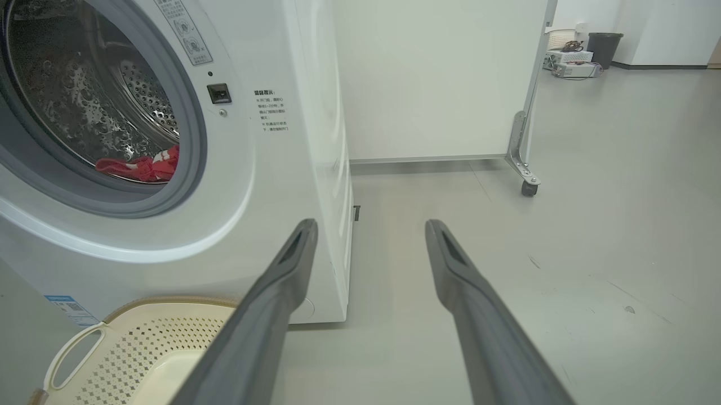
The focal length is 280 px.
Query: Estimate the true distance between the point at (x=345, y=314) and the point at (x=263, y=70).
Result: 42.7 centimetres
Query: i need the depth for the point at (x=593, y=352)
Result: 48.1 centimetres
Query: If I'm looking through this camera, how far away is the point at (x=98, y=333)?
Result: 56.5 centimetres
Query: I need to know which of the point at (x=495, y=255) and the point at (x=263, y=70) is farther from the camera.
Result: the point at (x=495, y=255)
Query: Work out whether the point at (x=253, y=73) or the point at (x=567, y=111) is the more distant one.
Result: the point at (x=567, y=111)
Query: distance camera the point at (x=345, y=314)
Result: 53.5 centimetres
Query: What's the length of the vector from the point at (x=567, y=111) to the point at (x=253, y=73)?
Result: 181.1 centimetres
